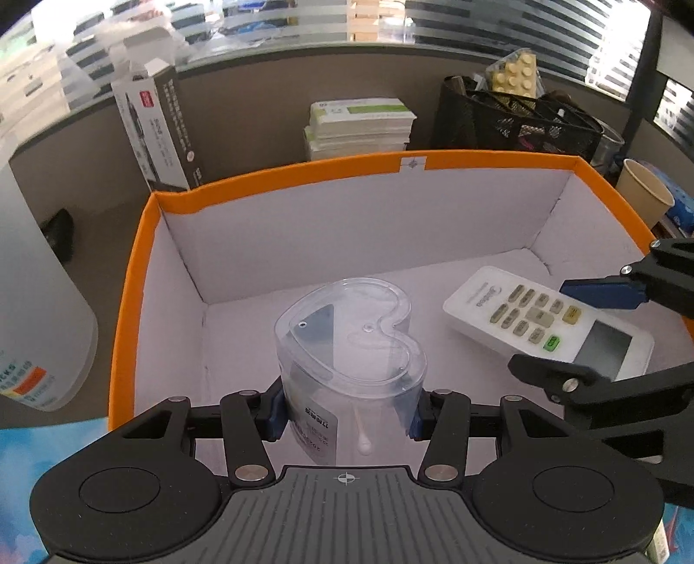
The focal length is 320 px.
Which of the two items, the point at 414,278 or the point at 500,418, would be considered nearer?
the point at 500,418

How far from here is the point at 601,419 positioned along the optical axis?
0.088 m

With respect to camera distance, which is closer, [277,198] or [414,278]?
[277,198]

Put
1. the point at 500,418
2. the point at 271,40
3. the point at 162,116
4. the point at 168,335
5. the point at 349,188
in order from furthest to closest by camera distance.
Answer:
the point at 271,40
the point at 162,116
the point at 349,188
the point at 168,335
the point at 500,418

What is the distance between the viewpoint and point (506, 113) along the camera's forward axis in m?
0.224

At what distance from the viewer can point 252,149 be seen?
0.311m

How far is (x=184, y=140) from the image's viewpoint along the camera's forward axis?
227 mm

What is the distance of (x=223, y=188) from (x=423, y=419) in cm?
13.6

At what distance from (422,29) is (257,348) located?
33.9 centimetres

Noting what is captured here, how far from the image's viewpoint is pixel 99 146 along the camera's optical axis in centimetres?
23.9

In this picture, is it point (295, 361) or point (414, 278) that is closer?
point (295, 361)

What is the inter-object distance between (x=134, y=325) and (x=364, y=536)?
0.370ft

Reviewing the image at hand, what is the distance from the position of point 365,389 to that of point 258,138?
307 mm

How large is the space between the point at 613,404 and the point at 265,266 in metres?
0.201

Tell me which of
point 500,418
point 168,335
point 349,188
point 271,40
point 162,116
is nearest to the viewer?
point 500,418

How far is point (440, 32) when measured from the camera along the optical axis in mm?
243

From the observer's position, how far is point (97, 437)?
162 mm

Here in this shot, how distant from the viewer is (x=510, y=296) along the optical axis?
0.582 ft

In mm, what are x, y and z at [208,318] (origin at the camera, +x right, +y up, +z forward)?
(-100, -14, 216)

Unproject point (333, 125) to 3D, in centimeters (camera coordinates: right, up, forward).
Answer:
(-1.4, 15.9, 26.6)

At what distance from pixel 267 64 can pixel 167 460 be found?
1.040 feet

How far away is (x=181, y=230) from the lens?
159 mm

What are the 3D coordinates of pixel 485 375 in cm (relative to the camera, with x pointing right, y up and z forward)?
(9.0, -5.0, 19.4)
